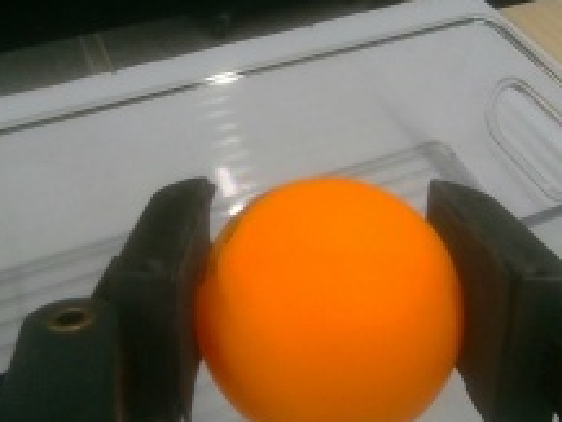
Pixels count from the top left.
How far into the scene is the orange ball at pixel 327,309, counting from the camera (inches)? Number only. 2.6
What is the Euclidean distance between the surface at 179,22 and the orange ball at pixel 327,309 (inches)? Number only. 57.0
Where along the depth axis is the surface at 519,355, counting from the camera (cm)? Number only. 6.8
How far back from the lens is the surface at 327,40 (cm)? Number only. 34.3
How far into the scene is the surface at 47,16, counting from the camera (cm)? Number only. 107.1
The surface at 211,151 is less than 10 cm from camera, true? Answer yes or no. No.
